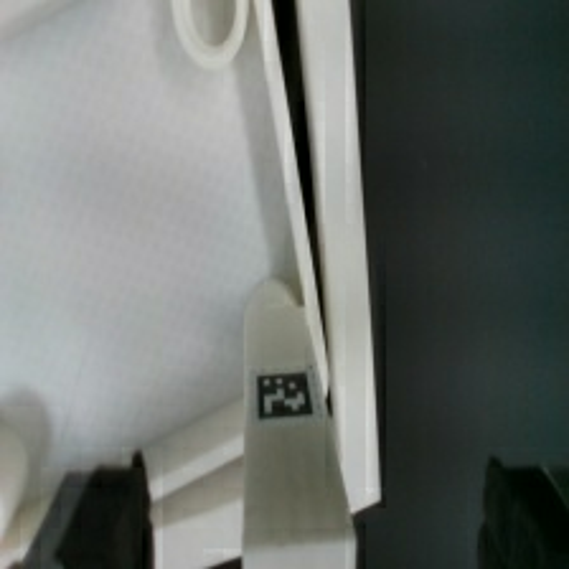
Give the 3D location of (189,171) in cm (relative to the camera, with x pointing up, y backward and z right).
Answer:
(3.2, -21.1, -5.2)

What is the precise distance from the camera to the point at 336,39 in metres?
0.185

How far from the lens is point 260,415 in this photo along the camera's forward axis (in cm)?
15.1

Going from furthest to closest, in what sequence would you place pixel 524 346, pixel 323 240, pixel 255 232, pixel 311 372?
pixel 524 346 → pixel 255 232 → pixel 323 240 → pixel 311 372

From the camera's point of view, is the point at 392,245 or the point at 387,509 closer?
the point at 392,245

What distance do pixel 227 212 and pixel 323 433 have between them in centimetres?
10.1

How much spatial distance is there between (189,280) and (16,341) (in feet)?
0.308

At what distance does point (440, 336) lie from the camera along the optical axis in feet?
0.810

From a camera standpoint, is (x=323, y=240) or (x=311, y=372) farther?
(x=323, y=240)

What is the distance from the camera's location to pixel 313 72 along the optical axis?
18.7 cm

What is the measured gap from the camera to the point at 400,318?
0.242 metres

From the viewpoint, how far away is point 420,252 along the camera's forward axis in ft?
0.773

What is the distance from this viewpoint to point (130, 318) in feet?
0.727

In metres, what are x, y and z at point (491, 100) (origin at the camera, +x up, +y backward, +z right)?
(0.056, -0.223, 0.112)

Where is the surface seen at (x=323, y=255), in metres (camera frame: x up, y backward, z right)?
(0.007, -0.202, 0.018)

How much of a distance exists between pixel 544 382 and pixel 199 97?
23.6 centimetres

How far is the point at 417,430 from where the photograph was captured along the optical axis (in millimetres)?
257

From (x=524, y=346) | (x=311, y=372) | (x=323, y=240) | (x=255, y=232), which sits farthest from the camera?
(x=524, y=346)

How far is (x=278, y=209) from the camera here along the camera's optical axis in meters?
0.220

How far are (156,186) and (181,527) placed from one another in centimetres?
10.4

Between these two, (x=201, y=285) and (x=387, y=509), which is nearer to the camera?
(x=201, y=285)

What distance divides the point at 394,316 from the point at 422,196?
0.140 feet

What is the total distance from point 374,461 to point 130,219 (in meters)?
0.151
